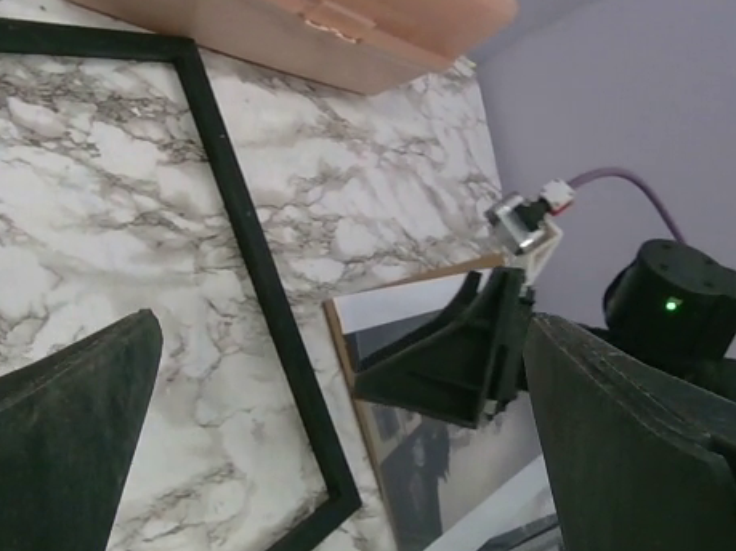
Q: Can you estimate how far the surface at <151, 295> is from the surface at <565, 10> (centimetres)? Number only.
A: 81.3
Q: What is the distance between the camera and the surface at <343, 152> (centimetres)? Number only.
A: 70.6
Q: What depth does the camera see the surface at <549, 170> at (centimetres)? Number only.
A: 98.3
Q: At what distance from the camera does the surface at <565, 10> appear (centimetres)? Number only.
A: 96.8
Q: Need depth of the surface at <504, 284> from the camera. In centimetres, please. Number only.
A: 37.8
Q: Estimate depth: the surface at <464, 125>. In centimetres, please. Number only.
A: 96.7
